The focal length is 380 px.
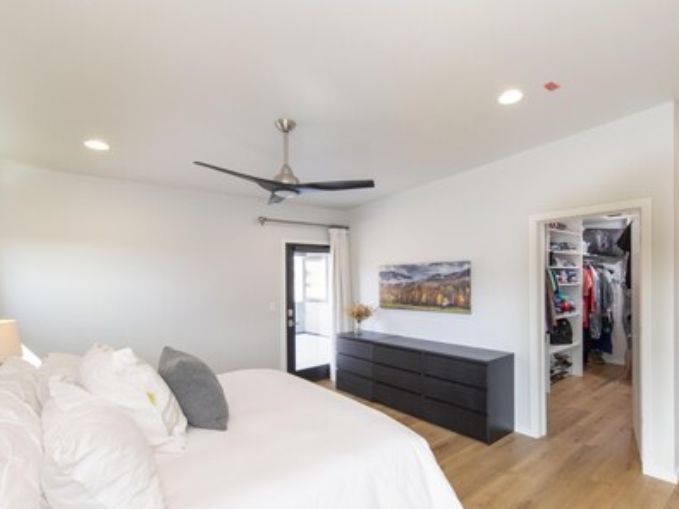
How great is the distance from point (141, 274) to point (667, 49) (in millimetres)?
4547

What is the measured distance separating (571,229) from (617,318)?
173cm

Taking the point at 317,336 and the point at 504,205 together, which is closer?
the point at 504,205

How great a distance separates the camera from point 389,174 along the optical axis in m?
3.96

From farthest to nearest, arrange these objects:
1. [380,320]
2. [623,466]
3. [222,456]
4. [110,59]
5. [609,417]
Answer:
[380,320] → [609,417] → [623,466] → [110,59] → [222,456]

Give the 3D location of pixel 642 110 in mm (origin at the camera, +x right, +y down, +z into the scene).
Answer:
(2076, -971, 2465)

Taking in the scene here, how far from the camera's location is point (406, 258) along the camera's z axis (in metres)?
4.58

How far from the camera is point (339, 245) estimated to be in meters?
5.38

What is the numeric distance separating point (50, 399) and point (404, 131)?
2534 millimetres

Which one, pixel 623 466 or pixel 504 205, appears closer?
pixel 623 466

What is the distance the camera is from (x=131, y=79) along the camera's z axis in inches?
89.7

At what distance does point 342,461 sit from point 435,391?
2.25 meters

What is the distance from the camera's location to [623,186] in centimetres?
259

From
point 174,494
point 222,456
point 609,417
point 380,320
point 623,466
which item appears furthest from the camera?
point 380,320

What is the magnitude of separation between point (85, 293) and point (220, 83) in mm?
2794

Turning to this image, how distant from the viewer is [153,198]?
14.3ft

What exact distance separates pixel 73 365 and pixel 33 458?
1236 millimetres

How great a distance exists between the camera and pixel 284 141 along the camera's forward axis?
2967mm

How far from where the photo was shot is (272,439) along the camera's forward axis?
1.74m

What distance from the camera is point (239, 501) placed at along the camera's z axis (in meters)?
1.28

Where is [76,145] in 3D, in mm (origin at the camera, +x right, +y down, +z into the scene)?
(-1996, -824, 3294)

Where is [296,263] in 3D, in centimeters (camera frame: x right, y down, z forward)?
(-52, 15, 526)

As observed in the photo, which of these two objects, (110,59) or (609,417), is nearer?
(110,59)
